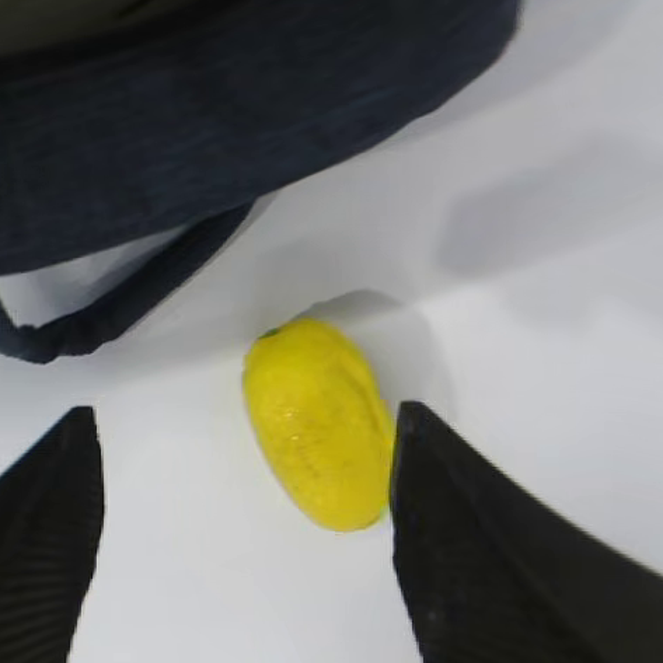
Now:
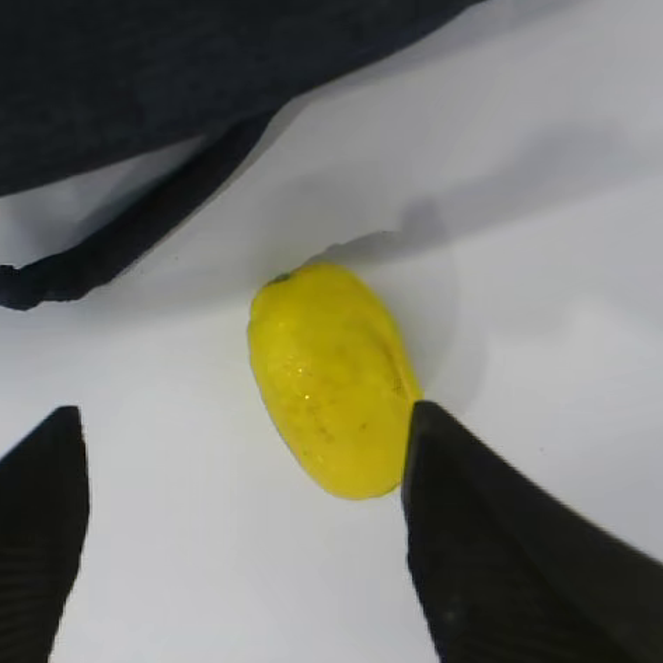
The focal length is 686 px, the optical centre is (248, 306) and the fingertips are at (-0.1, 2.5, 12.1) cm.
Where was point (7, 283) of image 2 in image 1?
[30, 342]
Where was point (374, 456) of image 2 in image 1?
[357, 490]
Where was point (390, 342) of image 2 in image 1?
[368, 387]
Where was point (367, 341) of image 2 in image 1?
[348, 386]
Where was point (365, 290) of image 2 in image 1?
[345, 341]
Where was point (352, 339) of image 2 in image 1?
[334, 384]
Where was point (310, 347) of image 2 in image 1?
[297, 392]
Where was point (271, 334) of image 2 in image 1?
[262, 382]
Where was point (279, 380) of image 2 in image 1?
[270, 423]
